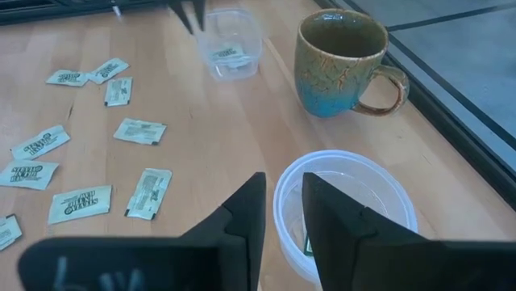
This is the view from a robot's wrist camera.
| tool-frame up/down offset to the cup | up by 6.4 cm |
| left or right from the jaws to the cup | right |
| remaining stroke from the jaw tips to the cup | 26.4 cm |
